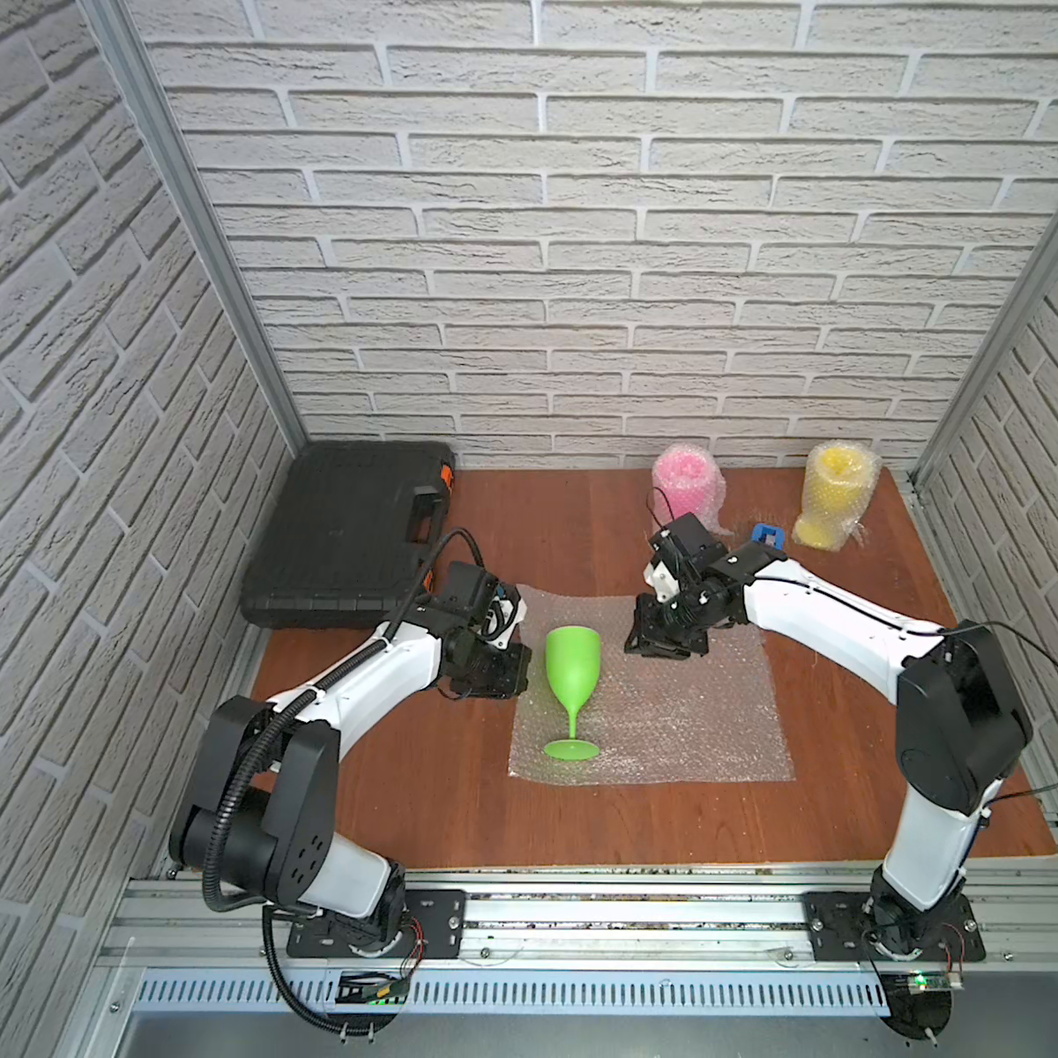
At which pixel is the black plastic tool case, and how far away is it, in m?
(346, 539), 1.030 m
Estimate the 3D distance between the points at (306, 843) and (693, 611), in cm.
45.6
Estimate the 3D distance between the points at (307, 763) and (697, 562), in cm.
44.1
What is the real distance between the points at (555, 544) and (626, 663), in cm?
26.0
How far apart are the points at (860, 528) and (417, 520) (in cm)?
76.2
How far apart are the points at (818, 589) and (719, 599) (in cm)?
10.3
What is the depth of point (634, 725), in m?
0.912
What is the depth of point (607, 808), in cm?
84.7
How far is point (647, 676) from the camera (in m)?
0.956
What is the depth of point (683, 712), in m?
0.924
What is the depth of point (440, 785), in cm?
85.8
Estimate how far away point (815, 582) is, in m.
0.606
